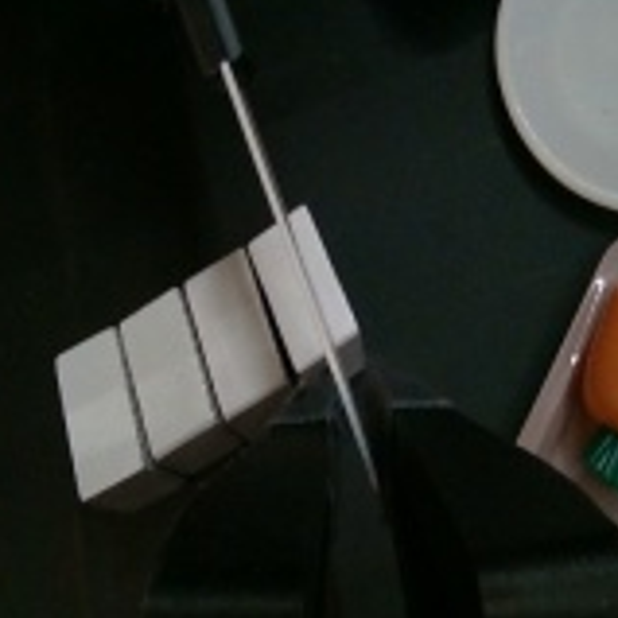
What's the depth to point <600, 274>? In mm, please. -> ~201 mm
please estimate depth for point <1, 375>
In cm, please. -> ~23.8 cm
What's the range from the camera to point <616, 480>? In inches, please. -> ~7.0 in
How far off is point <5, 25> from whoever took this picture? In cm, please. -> ~28.9 cm
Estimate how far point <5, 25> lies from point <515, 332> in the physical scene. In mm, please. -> ~251 mm
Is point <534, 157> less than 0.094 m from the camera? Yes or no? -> no
